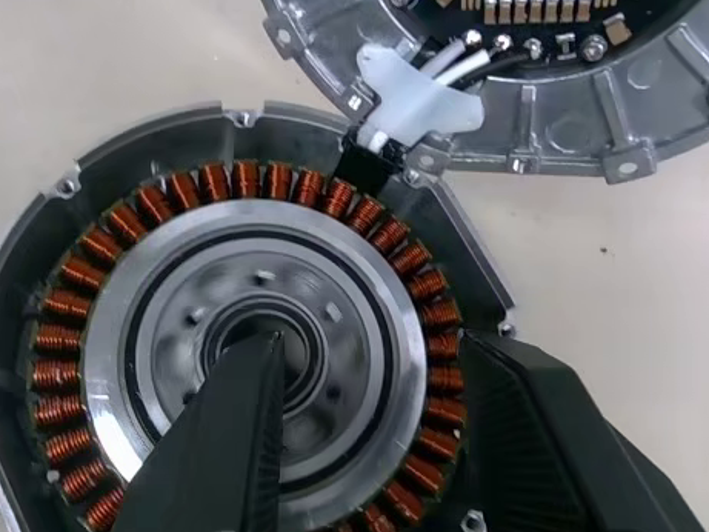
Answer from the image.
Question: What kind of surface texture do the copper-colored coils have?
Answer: Ridged, from tightly wound wire

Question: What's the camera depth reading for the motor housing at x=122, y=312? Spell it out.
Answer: ninety-seven millimetres

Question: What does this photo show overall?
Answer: An opened electric motor lies on a pale surface, with a ring of copper coils around a round metal center. A second grey metal part with a white connector and wires sits at the top right. Two dark gripper fingers reach in from the bottom.

